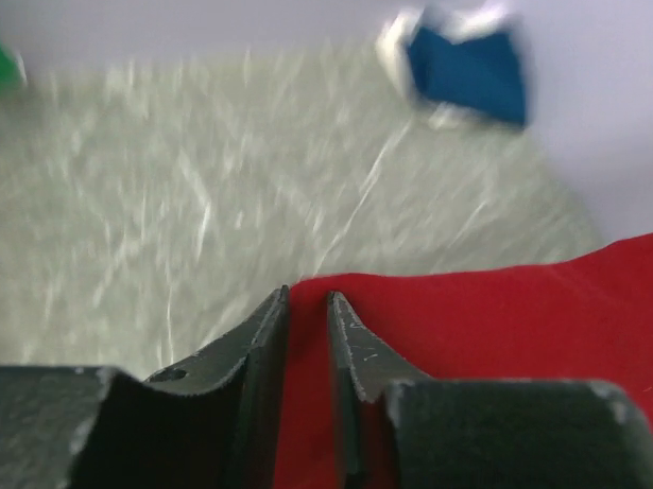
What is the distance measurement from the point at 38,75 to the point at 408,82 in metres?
0.566

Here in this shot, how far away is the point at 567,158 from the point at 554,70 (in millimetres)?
163

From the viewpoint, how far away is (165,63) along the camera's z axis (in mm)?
632

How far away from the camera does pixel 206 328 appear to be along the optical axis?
48.2cm

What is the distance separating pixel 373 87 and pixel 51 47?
488 mm

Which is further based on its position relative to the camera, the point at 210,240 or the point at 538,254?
the point at 538,254

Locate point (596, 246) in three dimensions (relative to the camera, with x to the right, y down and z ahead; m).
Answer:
(0.481, 0.004, 0.736)

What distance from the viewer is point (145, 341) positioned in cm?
45.7

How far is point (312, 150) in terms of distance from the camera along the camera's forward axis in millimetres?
642

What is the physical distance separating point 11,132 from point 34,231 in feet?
0.480

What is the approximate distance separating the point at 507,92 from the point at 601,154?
19.8cm

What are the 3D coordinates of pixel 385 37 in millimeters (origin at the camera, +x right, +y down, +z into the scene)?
(111, -388, 779)

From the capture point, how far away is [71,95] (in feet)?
1.845

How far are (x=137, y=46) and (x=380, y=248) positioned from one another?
452 mm

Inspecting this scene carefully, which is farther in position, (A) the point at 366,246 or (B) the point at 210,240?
(A) the point at 366,246

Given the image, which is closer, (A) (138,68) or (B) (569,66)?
(A) (138,68)

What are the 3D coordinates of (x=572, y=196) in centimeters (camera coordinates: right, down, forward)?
(46.2, -9.0, 77.7)

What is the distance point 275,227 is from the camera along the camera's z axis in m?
0.566

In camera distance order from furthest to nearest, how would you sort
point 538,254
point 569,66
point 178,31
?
point 569,66
point 538,254
point 178,31

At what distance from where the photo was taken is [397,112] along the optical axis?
0.734 metres

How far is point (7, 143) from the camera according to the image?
508 millimetres

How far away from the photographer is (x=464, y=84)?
2.391 feet

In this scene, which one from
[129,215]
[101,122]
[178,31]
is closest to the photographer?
[129,215]
